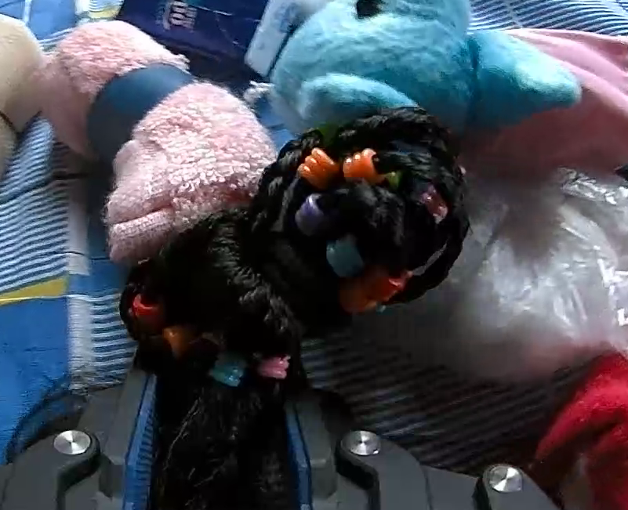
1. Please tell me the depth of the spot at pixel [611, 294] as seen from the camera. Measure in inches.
3.9 inches
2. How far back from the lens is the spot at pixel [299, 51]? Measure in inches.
4.6 inches
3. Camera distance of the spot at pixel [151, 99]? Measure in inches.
5.4 inches
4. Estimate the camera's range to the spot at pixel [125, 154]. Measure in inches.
5.1 inches
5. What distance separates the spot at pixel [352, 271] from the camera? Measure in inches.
3.6 inches
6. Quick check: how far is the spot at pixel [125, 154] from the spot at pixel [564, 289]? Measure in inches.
4.8 inches
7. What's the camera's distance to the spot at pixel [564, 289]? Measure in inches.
4.0 inches
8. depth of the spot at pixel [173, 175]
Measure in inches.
4.6 inches
